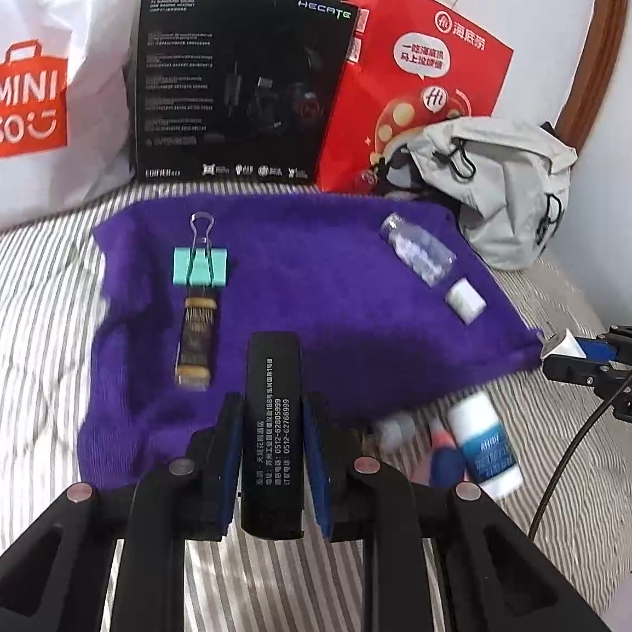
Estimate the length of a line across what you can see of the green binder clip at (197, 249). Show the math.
True span: about 4.0 cm
Edges: (174, 249), (225, 249)
Span in the image = 225 - 174 = 51 px
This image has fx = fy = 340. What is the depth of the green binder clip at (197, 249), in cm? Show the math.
Depth = focal length * true span / span in the image = 340 * 4.0 / 51 = 26.7 cm
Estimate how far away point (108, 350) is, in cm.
17.5
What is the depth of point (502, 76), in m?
0.278
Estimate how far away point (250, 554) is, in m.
0.151
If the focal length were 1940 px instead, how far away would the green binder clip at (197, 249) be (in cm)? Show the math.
Depth = focal length * true span / span in the image = 1940 * 4.0 / 51 = 152.2 cm
